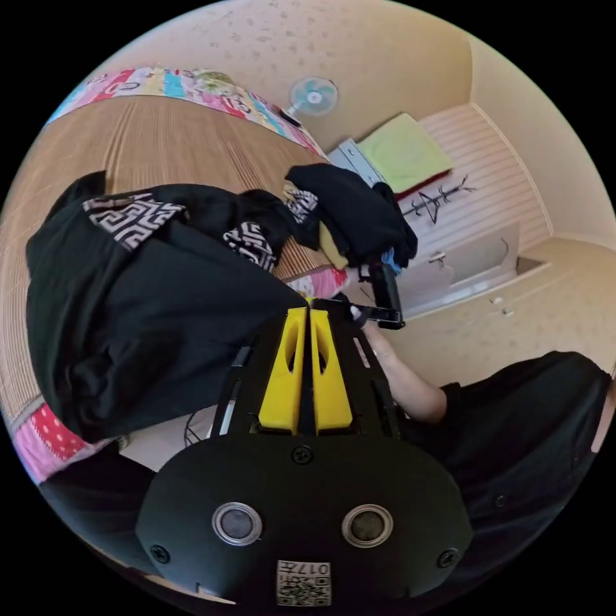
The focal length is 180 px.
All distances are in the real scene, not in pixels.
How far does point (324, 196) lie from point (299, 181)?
113 millimetres

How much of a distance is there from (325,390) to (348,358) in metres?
0.022

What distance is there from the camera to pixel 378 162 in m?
1.724

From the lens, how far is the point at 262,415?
0.062 metres

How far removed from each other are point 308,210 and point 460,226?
2.557 meters

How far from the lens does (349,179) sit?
51.3 centimetres

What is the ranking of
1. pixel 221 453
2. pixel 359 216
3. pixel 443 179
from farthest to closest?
pixel 443 179, pixel 359 216, pixel 221 453

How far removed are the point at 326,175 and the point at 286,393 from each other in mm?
663

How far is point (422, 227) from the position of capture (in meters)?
2.051

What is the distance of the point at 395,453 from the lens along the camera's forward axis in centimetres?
4.5

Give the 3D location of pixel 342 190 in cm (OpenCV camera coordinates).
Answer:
(10.2, -40.4, 50.1)

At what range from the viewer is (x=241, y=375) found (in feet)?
0.252

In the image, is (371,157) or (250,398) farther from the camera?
(371,157)

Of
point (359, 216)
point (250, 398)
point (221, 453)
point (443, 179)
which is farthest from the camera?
point (443, 179)

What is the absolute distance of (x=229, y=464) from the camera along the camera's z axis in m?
0.042

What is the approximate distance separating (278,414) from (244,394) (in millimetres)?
18

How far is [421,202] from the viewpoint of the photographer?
1.880 metres

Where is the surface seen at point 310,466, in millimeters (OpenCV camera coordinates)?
(0, 45, 43)

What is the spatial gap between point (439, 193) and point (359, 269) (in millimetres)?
2266

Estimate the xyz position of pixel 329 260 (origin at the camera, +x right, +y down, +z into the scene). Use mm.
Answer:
(61, -180, 574)

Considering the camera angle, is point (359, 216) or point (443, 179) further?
point (443, 179)

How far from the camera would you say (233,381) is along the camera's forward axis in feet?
0.244
